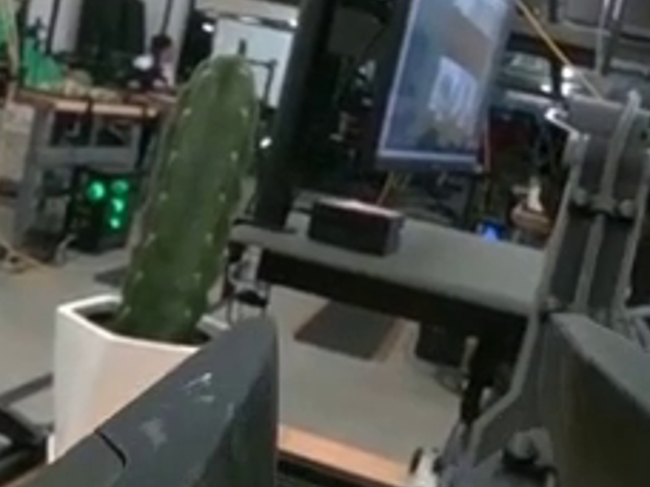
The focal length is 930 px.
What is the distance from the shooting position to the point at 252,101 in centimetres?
69.5

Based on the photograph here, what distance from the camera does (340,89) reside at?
1257 millimetres

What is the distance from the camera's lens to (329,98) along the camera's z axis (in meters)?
1.245

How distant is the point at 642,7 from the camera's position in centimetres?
498.2

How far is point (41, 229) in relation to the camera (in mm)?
4984

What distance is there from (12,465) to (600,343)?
0.679 m

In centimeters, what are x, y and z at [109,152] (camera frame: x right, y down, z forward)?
(-121.6, -51.9, 521.2)

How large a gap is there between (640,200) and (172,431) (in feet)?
1.352

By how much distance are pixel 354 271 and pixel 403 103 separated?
0.217 meters

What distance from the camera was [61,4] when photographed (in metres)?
5.231

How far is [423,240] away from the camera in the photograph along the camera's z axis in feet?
4.596

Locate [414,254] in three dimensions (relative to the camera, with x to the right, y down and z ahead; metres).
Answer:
(0.123, 0.015, 1.274)

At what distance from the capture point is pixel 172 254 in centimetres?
68.1

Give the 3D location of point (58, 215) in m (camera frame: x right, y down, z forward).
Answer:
(-1.486, -0.162, 5.150)

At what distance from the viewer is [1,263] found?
4.335m

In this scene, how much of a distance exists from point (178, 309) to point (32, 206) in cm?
409.0
